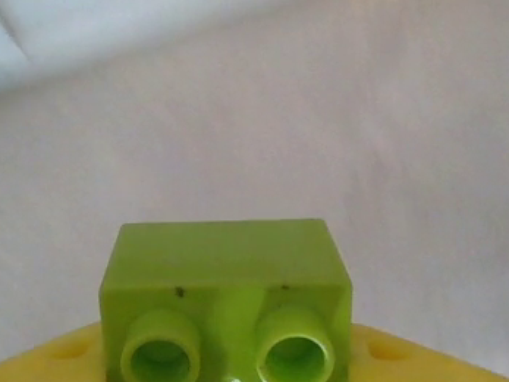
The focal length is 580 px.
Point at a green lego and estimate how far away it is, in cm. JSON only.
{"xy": [228, 313], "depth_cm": 7.1}
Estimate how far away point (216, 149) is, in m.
0.19
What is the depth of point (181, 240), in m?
0.08
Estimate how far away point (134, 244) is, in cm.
8.4
